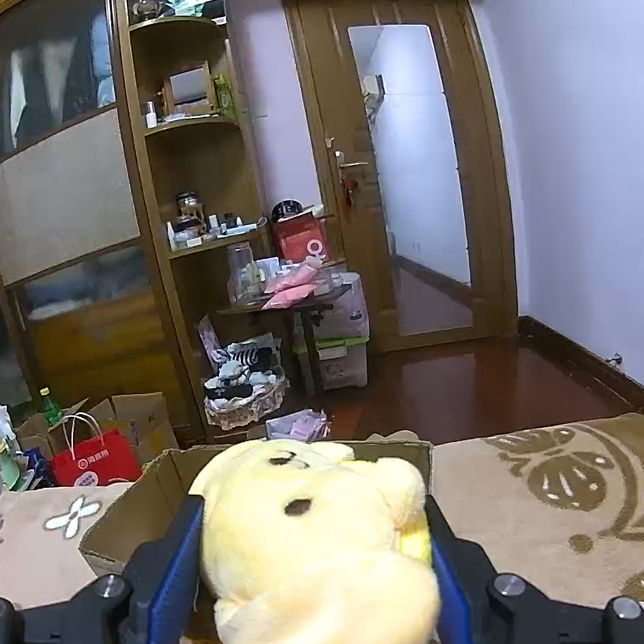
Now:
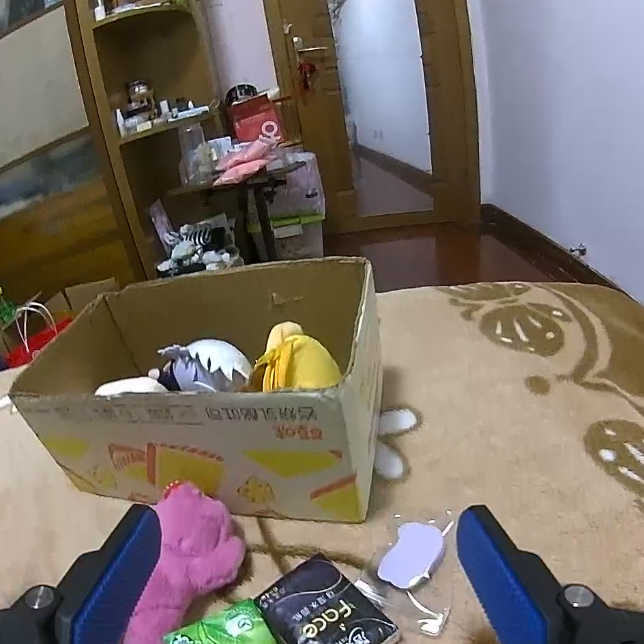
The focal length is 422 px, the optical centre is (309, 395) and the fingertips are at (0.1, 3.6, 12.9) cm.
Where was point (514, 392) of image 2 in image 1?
[557, 553]
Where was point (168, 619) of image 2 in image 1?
out of view
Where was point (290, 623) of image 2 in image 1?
out of view
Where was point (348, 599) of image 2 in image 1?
out of view
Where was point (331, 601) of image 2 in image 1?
out of view
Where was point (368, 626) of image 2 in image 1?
out of view
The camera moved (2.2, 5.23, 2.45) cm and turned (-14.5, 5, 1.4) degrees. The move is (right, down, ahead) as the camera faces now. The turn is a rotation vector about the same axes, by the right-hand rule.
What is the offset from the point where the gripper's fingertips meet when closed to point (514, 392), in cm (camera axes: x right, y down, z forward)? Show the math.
Match in image 1: (557, 553)
Lens distortion: too large to triangulate
Depth by eye ≈ 31.4 cm
Right of the camera ≈ 16.6 cm
Down from the camera ≈ -0.3 cm
Offset = (right, down, depth) - fingertips = (16.6, -0.3, 31.4) - (0.1, 3.6, 12.9) = (16.5, -3.9, 18.5) cm
Between the fingers? no
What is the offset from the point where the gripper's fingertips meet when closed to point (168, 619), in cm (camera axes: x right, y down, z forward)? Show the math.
Match in image 1: out of view, so can't triangulate
Depth by eye ≈ 19.6 cm
Right of the camera ≈ -7.6 cm
Down from the camera ≈ 12.1 cm
Offset = (right, down, depth) - fingertips = (-7.6, 12.1, 19.6) - (0.1, 3.6, 12.9) = (-7.7, 8.5, 6.7) cm
Between the fingers? no
